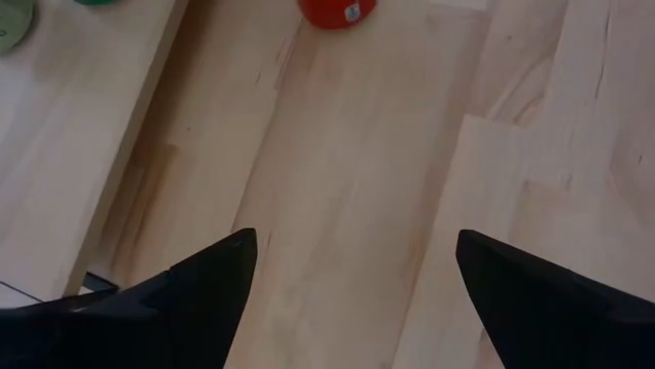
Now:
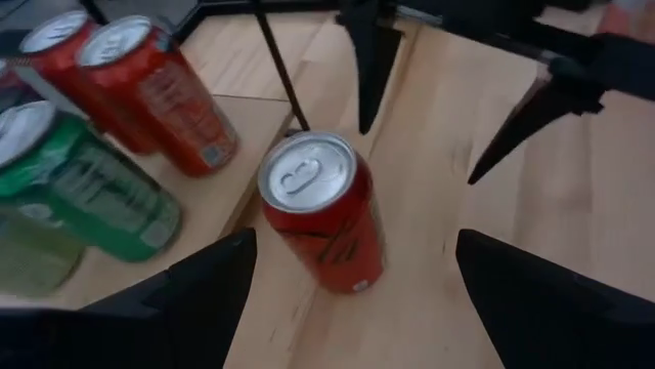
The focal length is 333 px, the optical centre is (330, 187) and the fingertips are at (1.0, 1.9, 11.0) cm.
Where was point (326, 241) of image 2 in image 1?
out of view
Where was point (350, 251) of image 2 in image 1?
out of view
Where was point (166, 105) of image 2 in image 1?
out of view
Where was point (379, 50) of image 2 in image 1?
out of view
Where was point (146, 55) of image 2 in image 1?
out of view
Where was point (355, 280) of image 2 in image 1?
[346, 3]
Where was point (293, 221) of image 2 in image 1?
out of view
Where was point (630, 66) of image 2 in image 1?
out of view
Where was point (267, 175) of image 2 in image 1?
out of view
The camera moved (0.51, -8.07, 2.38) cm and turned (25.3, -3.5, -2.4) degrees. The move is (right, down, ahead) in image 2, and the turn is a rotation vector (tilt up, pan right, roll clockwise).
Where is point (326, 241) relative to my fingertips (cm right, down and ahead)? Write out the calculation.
Match in image 1: out of view, so can't triangulate
Depth by eye ≈ 17.9 cm
Right of the camera = (x - centre x) × depth / focal length = (326 - 330) × 17.9 / 333 = -0.2 cm
Down from the camera = (y - centre y) × depth / focal length = (241 - 187) × 17.9 / 333 = 2.9 cm
From the fingertips = (right, down, depth) - fingertips = (-0.2, 2.9, 17.9) - (1.0, 1.9, 11.0) = (-1.2, 1.0, 6.9) cm
Between the fingers? no
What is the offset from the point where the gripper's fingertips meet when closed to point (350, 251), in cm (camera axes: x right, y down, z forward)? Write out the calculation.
Match in image 1: out of view, so can't triangulate
Depth by eye ≈ 19.8 cm
Right of the camera = (x - centre x) × depth / focal length = (350 - 330) × 19.8 / 333 = 1.2 cm
Down from the camera = (y - centre y) × depth / focal length = (251 - 187) × 19.8 / 333 = 3.8 cm
From the fingertips = (right, down, depth) - fingertips = (1.2, 3.8, 19.8) - (1.0, 1.9, 11.0) = (0.2, 1.9, 8.8) cm
Between the fingers? no
